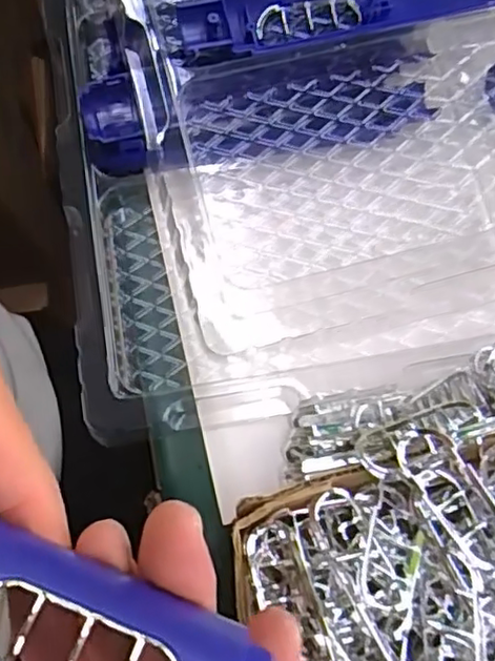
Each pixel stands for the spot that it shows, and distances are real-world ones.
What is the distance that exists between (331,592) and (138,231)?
0.596ft

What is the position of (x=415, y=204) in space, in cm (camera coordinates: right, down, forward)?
(7.8, -6.0, 30.6)

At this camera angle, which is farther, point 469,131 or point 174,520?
point 469,131

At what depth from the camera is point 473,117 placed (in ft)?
1.03

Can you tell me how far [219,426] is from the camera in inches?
12.02

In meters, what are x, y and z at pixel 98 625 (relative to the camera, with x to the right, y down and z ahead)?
(-0.035, 0.067, 0.159)

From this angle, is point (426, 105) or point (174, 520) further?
point (426, 105)

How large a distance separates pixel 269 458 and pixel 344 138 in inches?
6.04

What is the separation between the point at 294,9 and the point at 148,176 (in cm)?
10.8

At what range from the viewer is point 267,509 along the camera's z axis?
260 millimetres

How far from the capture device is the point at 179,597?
0.570 feet

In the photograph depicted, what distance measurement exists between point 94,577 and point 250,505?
0.318 ft

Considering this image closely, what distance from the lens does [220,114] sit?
30.7cm

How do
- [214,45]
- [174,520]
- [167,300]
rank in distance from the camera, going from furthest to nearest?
[167,300] → [214,45] → [174,520]

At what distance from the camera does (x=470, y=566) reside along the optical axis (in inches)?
9.78

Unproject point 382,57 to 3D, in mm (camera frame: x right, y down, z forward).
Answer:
(65, -133, 311)

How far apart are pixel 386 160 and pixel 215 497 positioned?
175 millimetres

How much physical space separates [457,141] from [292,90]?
0.270 feet

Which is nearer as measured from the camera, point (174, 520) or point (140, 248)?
point (174, 520)

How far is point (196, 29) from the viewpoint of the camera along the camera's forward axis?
29.1 cm

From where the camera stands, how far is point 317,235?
30.4 cm

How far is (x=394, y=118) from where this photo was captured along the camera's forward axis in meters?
0.31

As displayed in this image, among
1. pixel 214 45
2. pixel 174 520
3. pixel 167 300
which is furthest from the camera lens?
pixel 167 300
